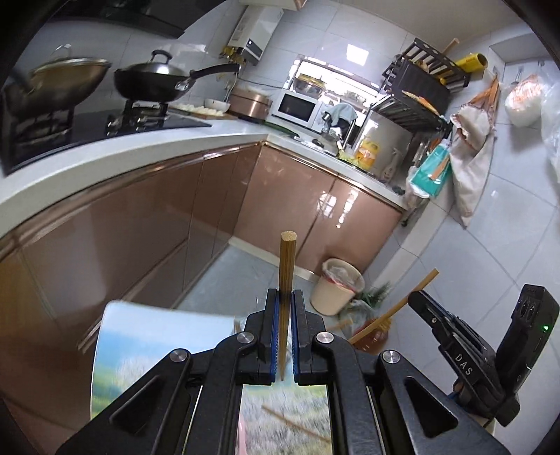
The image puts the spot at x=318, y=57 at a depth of 124.0 centimeters.
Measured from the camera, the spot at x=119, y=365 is 28.4 centimeters away.
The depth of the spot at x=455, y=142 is 69.3 centimeters.
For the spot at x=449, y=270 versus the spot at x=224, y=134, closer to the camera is the spot at x=224, y=134.
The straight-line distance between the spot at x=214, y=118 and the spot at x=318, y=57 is 110.8 centimeters.
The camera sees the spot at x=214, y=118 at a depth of 87.6 centimeters.
